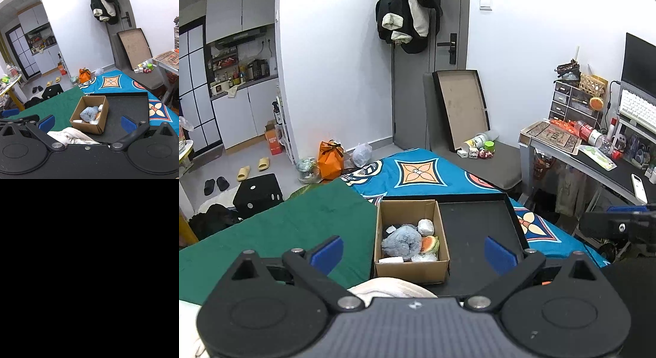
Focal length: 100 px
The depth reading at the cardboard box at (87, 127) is 0.461 m.
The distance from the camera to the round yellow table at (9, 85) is 0.962 m.
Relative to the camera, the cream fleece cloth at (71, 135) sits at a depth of 0.433 m.
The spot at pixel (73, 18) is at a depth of 1.356 m.
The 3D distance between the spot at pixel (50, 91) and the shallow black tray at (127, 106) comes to 1.239 m.
